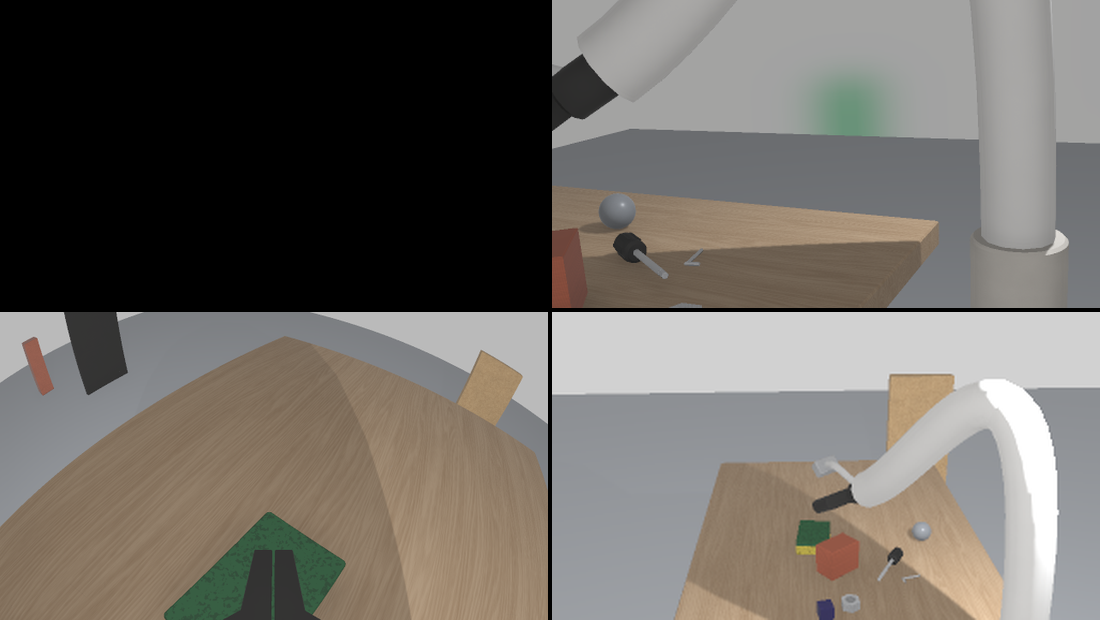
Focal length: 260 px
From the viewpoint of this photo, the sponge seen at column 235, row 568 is 16 cm away.
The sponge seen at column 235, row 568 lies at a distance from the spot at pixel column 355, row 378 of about 39 cm.
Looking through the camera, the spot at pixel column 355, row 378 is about 43 cm away.
